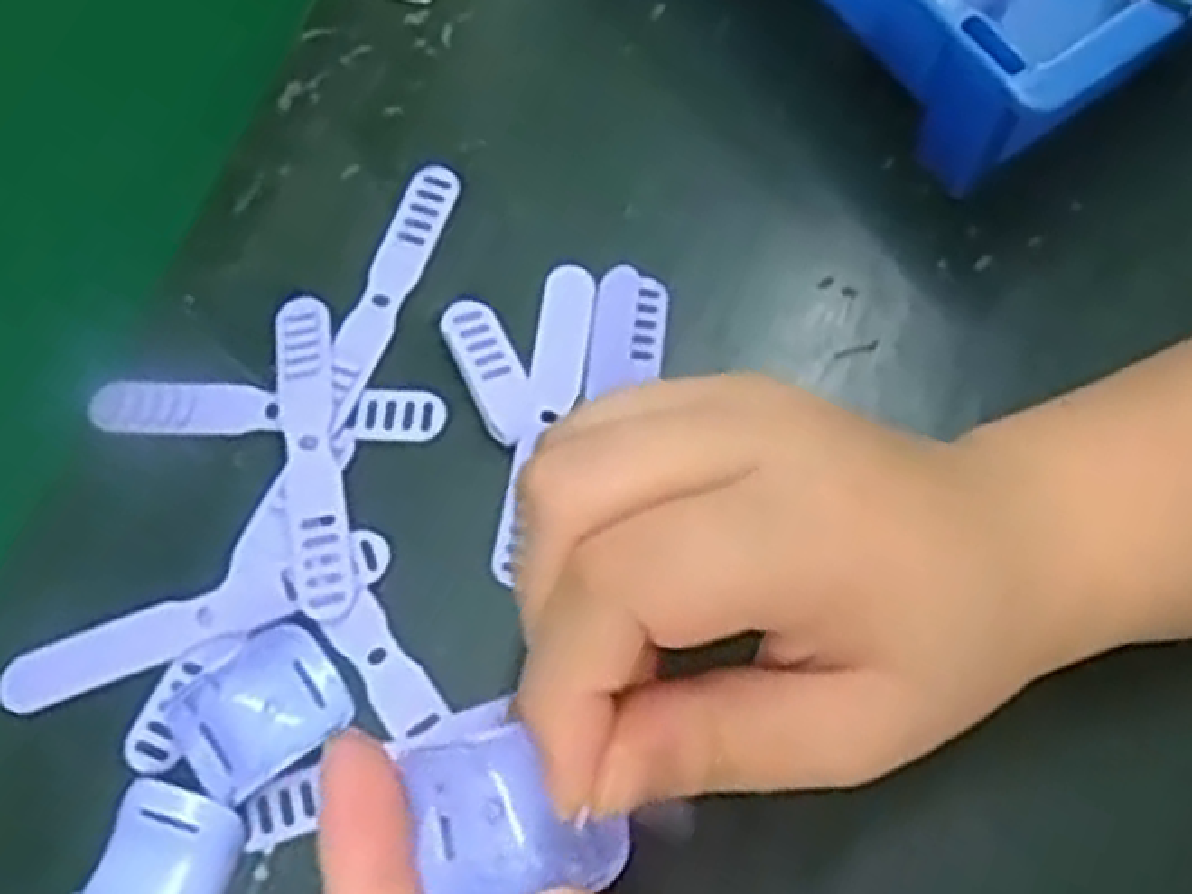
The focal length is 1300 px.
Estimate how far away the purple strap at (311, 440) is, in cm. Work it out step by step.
Edge pixels: (293, 299), (328, 621)
Actual size ~ 8.8 cm
Size in pixels = sqrt((328 - 293)**2 + (621 - 299)**2) = 324 px
Distance from the camera = focal length * actual size / size in pixels = 1300 * 8.8 / 324 = 35.3 cm
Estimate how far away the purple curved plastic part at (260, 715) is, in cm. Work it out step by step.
Edge pixels: (185, 763), (331, 659)
Actual size ~ 4.4 cm
Size in pixels = sqrt((331 - 185)**2 + (763 - 659)**2) = 179 px
Distance from the camera = focal length * actual size / size in pixels = 1300 * 4.4 / 179 = 32.0 cm
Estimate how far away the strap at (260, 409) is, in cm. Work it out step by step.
Edge pixels: (89, 407), (447, 415)
Actual size ~ 9.9 cm
Size in pixels = sqrt((447 - 89)**2 + (415 - 407)**2) = 358 px
Distance from the camera = focal length * actual size / size in pixels = 1300 * 9.9 / 358 = 35.9 cm
